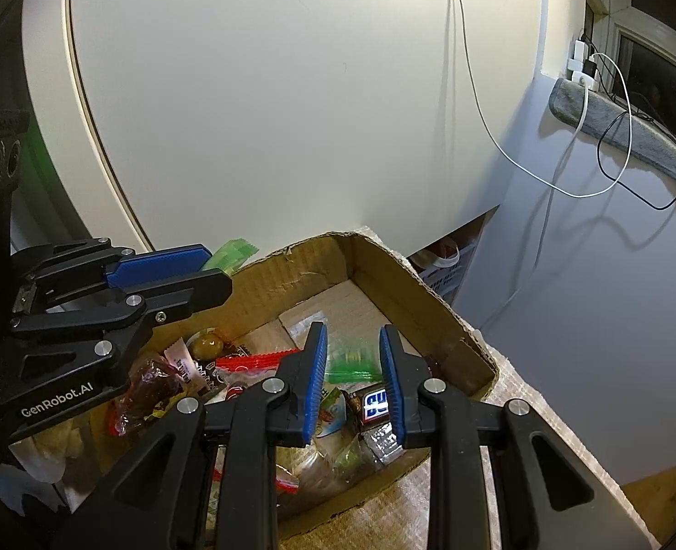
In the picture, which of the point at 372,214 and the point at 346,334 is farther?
the point at 372,214

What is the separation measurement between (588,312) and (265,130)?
68.0 cm

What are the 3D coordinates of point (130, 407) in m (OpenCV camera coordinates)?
(-0.143, 0.093, 0.139)

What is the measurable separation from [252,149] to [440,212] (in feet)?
1.087

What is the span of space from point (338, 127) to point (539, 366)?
793mm

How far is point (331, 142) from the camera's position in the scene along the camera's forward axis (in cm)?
25.1

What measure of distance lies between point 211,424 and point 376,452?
143mm

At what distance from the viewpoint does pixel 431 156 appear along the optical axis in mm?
337

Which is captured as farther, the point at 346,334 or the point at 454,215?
the point at 454,215

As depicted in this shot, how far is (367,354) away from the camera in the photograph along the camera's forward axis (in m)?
0.220

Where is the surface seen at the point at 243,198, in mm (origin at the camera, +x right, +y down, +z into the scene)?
(-87, -69, 241)

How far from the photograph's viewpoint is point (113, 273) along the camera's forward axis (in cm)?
10.6

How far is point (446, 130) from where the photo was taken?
31.9 cm

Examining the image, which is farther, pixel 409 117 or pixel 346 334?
pixel 409 117

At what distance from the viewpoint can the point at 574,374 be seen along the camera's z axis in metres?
0.503

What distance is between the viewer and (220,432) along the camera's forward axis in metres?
0.065

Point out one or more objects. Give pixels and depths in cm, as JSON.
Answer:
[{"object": "checked cloth", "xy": [507, 384], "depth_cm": 19.0}, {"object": "red wrapper", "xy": [252, 360], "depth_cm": 16.2}, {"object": "box", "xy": [440, 310], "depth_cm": 17.7}, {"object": "dark green candy packet", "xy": [351, 363], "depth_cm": 21.3}]

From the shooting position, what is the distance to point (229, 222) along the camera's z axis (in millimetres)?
249
